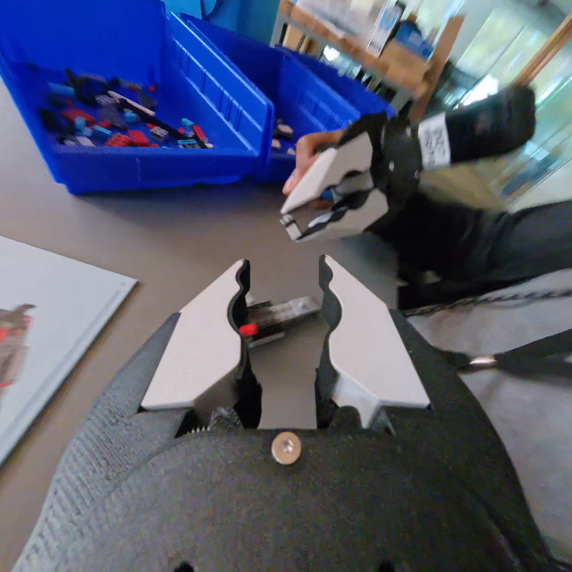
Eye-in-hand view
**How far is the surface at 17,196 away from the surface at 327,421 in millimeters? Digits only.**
323

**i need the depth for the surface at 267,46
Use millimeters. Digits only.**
452

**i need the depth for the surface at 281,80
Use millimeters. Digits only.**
502

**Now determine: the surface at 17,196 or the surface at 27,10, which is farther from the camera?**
surface at 27,10

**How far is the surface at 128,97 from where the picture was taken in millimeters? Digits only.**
358

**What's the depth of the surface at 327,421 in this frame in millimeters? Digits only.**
193

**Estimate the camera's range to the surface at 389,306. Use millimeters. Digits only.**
308

